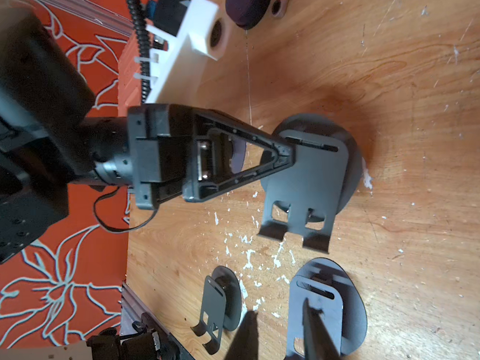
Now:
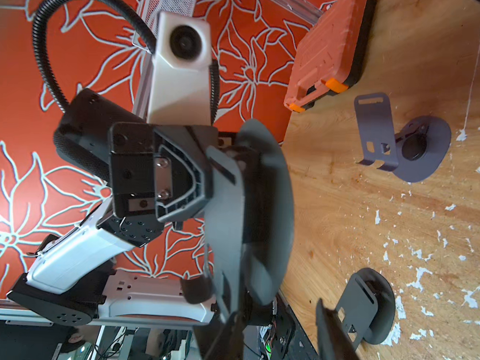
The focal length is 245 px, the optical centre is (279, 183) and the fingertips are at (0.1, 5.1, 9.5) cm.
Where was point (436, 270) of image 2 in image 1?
[256, 247]
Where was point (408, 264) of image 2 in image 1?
[241, 251]
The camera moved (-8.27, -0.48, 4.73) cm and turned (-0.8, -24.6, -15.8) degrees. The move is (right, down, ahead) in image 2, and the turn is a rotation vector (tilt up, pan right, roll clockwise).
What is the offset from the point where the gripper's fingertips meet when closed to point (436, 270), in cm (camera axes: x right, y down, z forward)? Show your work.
Match in image 1: (256, 247)
Lens distortion: small
With the camera's turn undone = (256, 247) rotated by (0.8, 24.6, 15.8) degrees = (346, 252)
Disparity in x = 346 - 436 = -90 px
Pixels from centre = 346 - 279 = 67 px
Depth = (focal length * move right - pixels from centre * move ahead) / disparity = (245 * (-8.27) - 67 * 4.73) / (-90) = (-2026.15 - 316.91) / (-90) = -2343.06 / (-90) = 26.0 cm
Right of the camera: about 16.6 cm
Down from the camera: about 8.6 cm
From the fingertips = (right, down, depth) - fingertips = (16.6, 8.6, 26.0) - (0.1, 5.1, 9.5) = (16.5, 3.5, 16.5) cm
Between the fingers? no
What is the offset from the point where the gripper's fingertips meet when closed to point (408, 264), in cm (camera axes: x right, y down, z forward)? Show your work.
Match in image 1: (241, 251)
Lens distortion: small
With the camera's turn undone = (241, 251) rotated by (0.8, 24.6, 15.8) degrees = (330, 250)
Disparity in x = 330 - 408 = -78 px
Pixels from centre = 330 - 279 = 51 px
Depth = (focal length * move right - pixels from centre * move ahead) / disparity = (245 * (-8.27) - 51 * 4.73) / (-78) = (-2026.15 - 241.23) / (-78) = -2267.38 / (-78) = 29.1 cm
Right of the camera: about 15.3 cm
Down from the camera: about 9.0 cm
From the fingertips = (right, down, depth) - fingertips = (15.3, 9.0, 29.1) - (0.1, 5.1, 9.5) = (15.2, 3.9, 19.6) cm
Between the fingers? no
